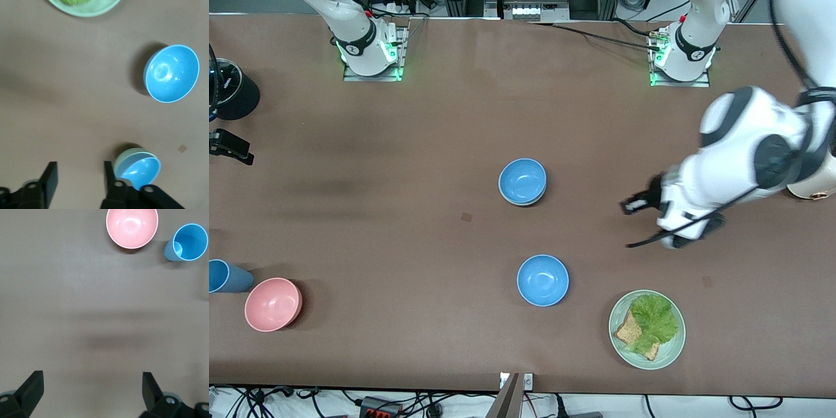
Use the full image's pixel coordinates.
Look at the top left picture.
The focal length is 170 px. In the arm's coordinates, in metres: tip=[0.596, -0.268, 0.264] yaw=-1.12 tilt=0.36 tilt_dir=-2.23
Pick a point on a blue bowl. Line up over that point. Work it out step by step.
Blue bowl: pixel (141, 170)
Where the gripper would land: (68, 88)
Error right in the image ≈ 0.193 m
Error up in the image ≈ -0.249 m
Image right, in the arm's axes = (cos(yaw), sin(yaw)) = (cos(-1.12), sin(-1.12)) = (0.436, -0.900)
Image up, in the arm's axes = (-sin(yaw), cos(yaw)) = (0.900, 0.436)
Move = error right × image right + error up × image up = 0.193 × (0.436, -0.900) + (-0.249) × (0.900, 0.436) = (-0.140, -0.282) m
New position = tip + move = (0.596, -0.268) + (-0.140, -0.282) = (0.456, -0.550) m
Length of the move = √((-0.140)² + (-0.282)²) = 0.315 m
Lined up before moving (within 0.02 m)? 0.315 ≥ 0.02, so no
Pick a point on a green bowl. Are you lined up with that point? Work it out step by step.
Green bowl: pixel (126, 155)
Where the gripper would land: (68, 88)
Error right in the image ≈ 0.139 m
Error up in the image ≈ -0.177 m
Image right, in the arm's axes = (cos(yaw), sin(yaw)) = (cos(-1.12), sin(-1.12)) = (0.436, -0.900)
Image up, in the arm's axes = (-sin(yaw), cos(yaw)) = (0.900, 0.436)
Move = error right × image right + error up × image up = 0.139 × (0.436, -0.900) + (-0.177) × (0.900, 0.436) = (-0.099, -0.202) m
New position = tip + move = (0.596, -0.268) + (-0.099, -0.202) = (0.497, -0.470) m
Length of the move = √((-0.099)² + (-0.202)²) = 0.225 m
Lined up (within 0.02 m)? 0.225 ≥ 0.02, so no
